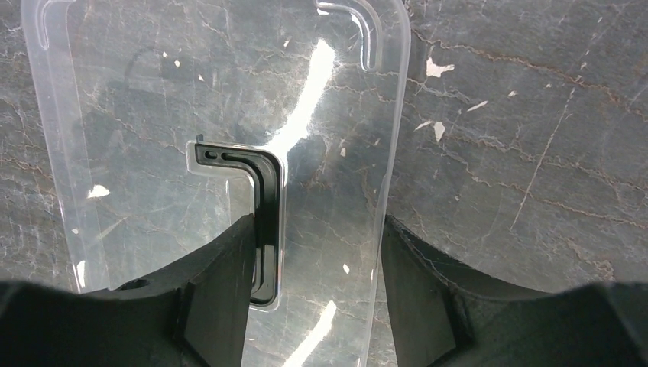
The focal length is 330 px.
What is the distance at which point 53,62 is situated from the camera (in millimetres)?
172

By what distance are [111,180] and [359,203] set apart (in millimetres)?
142

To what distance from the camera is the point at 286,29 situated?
14.1cm

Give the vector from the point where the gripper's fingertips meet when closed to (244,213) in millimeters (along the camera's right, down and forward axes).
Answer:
(-40, -1, 25)

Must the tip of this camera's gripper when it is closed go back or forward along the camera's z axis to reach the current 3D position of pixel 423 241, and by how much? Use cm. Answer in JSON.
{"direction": "back", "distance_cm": 4.2}

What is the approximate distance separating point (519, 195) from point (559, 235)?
0.083 feet

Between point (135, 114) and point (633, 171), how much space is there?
0.738 feet

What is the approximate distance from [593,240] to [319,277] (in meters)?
0.12

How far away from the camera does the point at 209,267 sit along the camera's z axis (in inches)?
3.39

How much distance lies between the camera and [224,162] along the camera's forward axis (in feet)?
0.55

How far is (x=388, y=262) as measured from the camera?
0.12 metres

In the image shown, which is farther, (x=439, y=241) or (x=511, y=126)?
(x=439, y=241)

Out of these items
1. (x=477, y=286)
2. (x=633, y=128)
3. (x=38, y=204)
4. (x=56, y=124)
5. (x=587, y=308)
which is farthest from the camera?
(x=38, y=204)

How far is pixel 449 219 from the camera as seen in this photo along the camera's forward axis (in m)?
0.15

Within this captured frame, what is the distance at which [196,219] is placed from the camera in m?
0.18

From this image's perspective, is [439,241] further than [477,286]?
Yes

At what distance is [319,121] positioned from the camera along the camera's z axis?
0.492 feet

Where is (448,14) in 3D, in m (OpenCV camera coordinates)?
(0.049, -0.065, 0.126)

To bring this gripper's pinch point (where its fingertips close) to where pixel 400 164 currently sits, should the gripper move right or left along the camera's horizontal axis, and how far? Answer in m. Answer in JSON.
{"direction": "right", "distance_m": 0.036}

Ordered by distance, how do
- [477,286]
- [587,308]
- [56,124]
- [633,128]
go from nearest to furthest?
[587,308], [477,286], [633,128], [56,124]

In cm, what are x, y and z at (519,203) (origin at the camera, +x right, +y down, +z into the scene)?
(8.5, 0.8, 14.1)

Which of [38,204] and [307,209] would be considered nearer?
[307,209]

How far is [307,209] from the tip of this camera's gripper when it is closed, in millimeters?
17

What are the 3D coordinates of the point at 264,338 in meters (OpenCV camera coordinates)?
(-0.035, 0.092, 0.198)

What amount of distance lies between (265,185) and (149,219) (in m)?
0.08

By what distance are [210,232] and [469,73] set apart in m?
0.15

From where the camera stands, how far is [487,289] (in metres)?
0.07
